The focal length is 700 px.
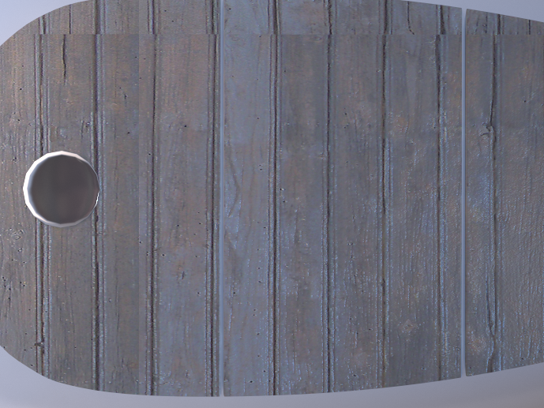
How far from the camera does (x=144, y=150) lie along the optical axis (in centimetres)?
112

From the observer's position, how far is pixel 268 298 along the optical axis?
3.71 feet

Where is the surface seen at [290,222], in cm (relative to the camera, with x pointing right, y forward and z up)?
(3, 113, -3)

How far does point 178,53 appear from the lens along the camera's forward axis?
3.69 ft

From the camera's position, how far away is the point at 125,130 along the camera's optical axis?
1.12 meters

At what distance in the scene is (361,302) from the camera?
1.14 metres

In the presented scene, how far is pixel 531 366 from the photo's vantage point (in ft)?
3.79

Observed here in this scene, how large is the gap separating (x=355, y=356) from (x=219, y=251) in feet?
0.91

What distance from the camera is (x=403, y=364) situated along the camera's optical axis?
45.0 inches

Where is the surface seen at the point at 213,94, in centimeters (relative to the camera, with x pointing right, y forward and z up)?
(-9, 113, 18)

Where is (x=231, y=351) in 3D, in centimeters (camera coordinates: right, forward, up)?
(-7, 113, -24)

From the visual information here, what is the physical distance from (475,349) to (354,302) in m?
0.21

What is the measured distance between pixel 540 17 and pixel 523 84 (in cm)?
11

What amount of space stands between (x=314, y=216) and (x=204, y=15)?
37 centimetres

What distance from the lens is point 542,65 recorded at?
1161 mm

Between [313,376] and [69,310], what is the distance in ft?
1.34

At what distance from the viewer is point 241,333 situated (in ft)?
3.70

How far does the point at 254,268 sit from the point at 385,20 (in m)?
0.45
